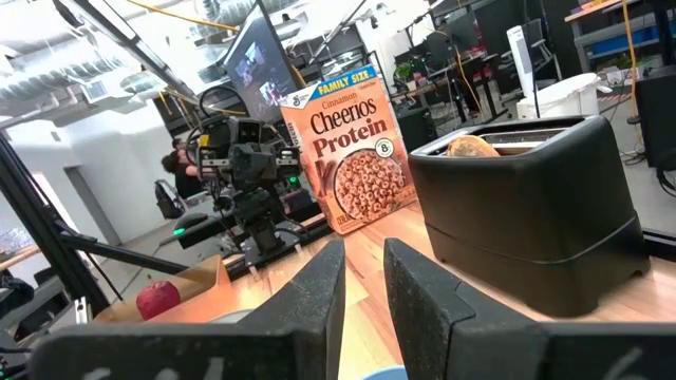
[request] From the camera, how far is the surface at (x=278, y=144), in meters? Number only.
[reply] 0.64
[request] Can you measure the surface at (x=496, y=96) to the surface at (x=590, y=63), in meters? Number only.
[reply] 1.11
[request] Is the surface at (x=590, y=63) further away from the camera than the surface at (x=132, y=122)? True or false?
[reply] false
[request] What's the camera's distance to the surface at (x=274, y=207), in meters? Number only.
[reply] 0.75
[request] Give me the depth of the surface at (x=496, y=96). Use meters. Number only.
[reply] 4.81
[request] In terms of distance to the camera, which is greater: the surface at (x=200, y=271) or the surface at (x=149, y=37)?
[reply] surface at (x=149, y=37)
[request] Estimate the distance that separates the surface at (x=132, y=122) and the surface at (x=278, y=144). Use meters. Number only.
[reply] 5.71
